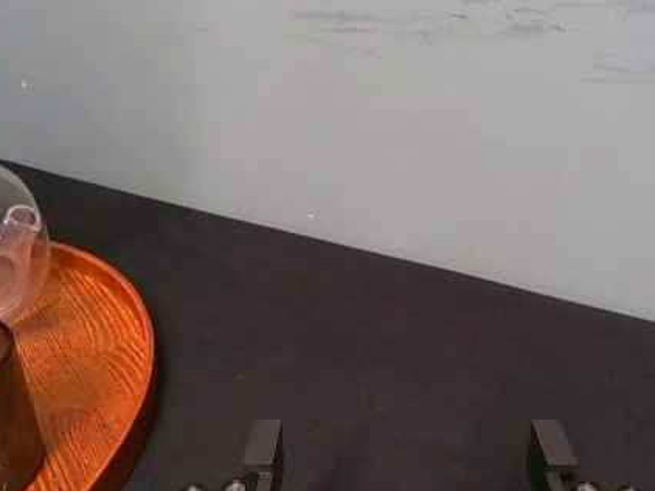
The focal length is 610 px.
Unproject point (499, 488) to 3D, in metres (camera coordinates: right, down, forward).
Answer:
(0.074, 0.105, 0.255)

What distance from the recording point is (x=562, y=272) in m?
0.39

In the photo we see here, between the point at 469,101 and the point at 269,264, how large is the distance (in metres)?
0.17

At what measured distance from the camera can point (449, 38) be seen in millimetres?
365

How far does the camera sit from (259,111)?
0.45 metres

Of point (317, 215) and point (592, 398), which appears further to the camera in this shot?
point (317, 215)

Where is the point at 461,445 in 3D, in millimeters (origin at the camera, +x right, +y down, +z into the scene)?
(62, 93, 278)

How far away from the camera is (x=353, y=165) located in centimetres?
43.1

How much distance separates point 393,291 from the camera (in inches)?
15.63

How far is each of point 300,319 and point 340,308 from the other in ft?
0.09

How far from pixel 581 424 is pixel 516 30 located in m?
0.22

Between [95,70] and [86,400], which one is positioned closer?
[86,400]

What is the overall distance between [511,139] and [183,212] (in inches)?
10.69

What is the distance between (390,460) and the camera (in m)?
0.27

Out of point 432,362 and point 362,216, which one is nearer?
point 432,362

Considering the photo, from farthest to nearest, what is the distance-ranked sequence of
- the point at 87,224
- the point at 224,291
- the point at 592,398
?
the point at 87,224, the point at 224,291, the point at 592,398

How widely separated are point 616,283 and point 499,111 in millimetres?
132

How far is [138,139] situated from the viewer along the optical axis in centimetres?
51.9

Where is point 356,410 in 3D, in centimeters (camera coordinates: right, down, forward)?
(1.4, 8.1, 30.0)

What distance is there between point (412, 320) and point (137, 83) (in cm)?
29.4

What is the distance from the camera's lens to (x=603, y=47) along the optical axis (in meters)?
0.33

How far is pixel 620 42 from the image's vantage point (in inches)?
12.66

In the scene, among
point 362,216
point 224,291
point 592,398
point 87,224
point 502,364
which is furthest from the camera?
point 87,224
